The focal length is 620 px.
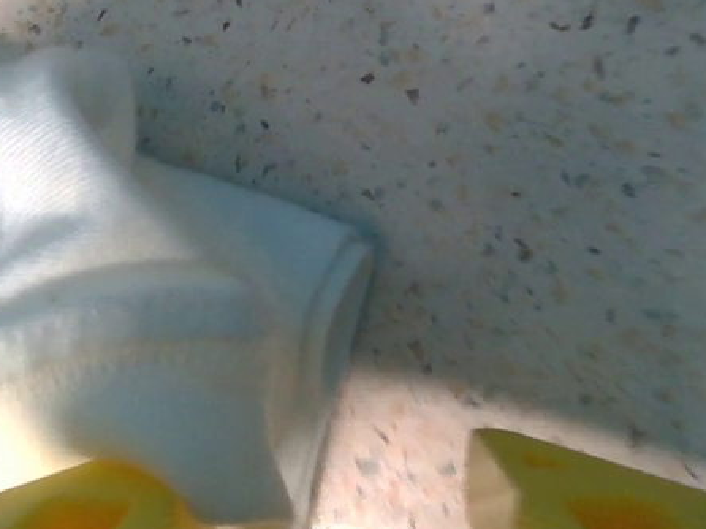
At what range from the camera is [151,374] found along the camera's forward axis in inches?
3.18

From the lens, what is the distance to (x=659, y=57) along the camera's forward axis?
0.093 metres

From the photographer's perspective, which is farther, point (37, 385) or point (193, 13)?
point (193, 13)

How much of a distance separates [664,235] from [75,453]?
0.091m

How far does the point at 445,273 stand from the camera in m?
0.107

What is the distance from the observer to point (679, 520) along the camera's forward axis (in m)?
0.067

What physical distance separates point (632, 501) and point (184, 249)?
2.60 inches

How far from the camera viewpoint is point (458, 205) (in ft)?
0.345

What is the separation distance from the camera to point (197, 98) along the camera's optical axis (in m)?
0.115

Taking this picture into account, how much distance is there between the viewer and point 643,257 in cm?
9.9

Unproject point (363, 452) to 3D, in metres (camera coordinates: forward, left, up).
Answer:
(0.117, -0.002, -0.035)

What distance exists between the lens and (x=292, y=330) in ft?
0.319

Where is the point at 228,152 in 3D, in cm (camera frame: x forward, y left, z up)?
(11.5, 2.3, 2.1)

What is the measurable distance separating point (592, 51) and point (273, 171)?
57 millimetres

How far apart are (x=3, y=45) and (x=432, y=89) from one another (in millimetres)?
91

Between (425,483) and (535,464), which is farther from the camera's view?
(425,483)

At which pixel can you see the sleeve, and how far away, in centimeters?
(157, 350), 8.2 centimeters
